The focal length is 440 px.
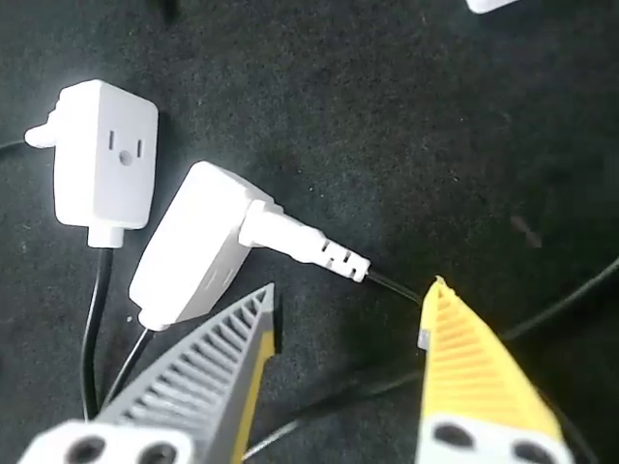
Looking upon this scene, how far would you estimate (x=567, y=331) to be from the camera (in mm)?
121

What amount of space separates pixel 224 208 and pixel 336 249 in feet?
0.12

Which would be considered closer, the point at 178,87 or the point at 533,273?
the point at 533,273

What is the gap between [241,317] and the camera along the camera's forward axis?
113mm

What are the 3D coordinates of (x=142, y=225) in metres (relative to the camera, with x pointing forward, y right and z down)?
(0.162, -0.057, 0.000)

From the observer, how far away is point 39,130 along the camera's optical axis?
0.563ft

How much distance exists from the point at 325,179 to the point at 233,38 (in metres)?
0.07

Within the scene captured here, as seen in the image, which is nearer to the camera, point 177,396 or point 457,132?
point 177,396

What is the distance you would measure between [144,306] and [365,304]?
6.9 cm

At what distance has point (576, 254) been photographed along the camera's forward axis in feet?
0.40

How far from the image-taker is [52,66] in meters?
0.19

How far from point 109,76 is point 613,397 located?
0.662ft

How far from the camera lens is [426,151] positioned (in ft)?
0.45

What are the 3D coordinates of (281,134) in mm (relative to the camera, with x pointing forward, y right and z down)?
(153, -6, -32)

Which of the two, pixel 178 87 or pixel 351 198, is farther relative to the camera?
pixel 178 87

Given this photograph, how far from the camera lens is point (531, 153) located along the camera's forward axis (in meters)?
0.13

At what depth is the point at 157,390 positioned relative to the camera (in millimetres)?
86
